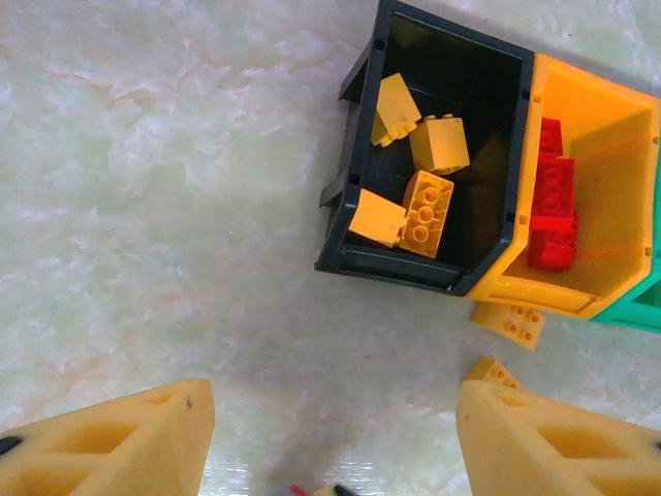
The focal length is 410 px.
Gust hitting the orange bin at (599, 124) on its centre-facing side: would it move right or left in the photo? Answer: Right
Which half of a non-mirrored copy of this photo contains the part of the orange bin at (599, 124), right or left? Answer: Right
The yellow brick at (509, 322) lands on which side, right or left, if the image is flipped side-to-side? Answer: Left
